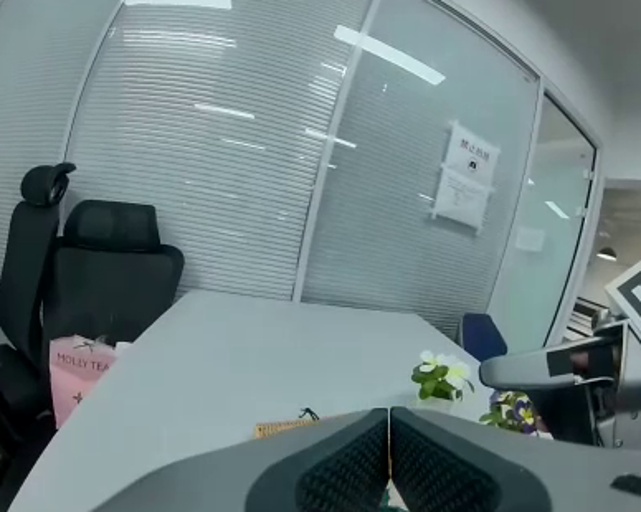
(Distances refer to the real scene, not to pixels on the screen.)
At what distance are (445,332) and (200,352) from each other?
114.5 cm

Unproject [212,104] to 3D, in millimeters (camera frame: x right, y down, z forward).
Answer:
(-425, -567, 897)

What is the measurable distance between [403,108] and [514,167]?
0.734 metres

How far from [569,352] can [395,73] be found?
1250 mm

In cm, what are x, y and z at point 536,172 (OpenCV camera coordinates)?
(131.1, -59.2, 118.5)

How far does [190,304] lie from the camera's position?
2.649 ft

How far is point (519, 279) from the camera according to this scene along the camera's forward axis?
126.3 centimetres

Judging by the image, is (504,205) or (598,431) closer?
(598,431)

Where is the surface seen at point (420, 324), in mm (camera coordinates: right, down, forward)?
(422, 293, 978)

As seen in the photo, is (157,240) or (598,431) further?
(157,240)

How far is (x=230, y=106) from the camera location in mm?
910

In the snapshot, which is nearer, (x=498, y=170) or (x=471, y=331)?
(x=471, y=331)

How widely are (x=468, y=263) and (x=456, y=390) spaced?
0.964m

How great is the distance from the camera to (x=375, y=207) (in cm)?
104.2

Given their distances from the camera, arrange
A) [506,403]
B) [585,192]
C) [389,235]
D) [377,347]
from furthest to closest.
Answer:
[585,192]
[389,235]
[377,347]
[506,403]

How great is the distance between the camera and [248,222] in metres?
0.976

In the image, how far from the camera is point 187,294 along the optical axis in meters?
0.886

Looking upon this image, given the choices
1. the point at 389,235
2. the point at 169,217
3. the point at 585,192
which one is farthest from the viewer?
the point at 585,192

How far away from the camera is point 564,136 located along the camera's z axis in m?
1.215

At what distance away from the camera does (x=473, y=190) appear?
3.556 ft

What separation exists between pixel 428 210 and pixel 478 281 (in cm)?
50.7

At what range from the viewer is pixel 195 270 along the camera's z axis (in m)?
0.964

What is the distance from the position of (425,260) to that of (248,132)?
3.019ft
